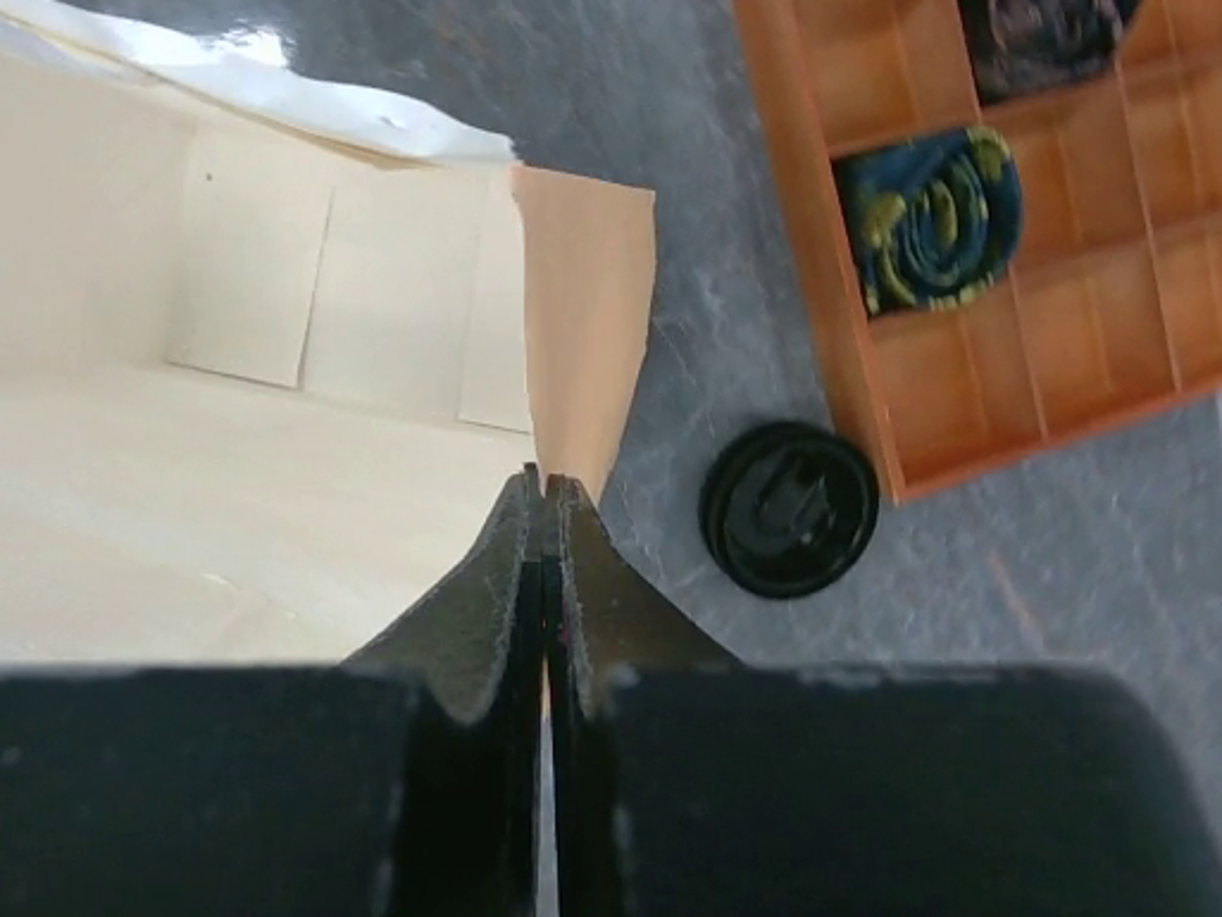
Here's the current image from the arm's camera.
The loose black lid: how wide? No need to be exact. I'd say 4 inches.
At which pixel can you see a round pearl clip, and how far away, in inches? I can't tell, because I don't see any round pearl clip.
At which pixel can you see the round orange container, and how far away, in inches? I can't see the round orange container here.
